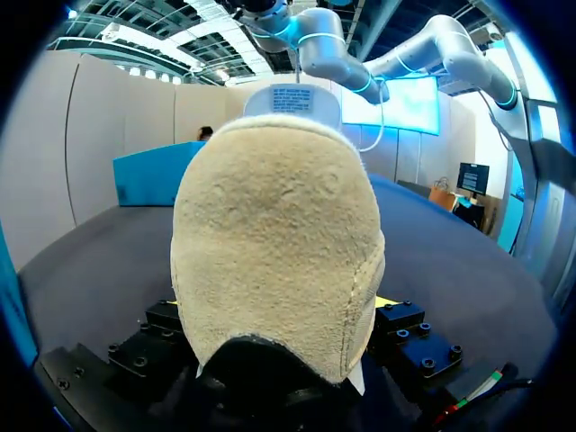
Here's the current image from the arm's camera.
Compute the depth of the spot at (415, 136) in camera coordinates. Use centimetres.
154 centimetres.
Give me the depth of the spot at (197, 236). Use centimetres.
5 centimetres.
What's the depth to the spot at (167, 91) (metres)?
1.54 metres.
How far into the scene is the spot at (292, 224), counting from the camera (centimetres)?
5 centimetres.
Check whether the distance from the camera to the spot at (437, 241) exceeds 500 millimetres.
No.
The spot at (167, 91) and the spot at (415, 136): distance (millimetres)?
2855 millimetres.
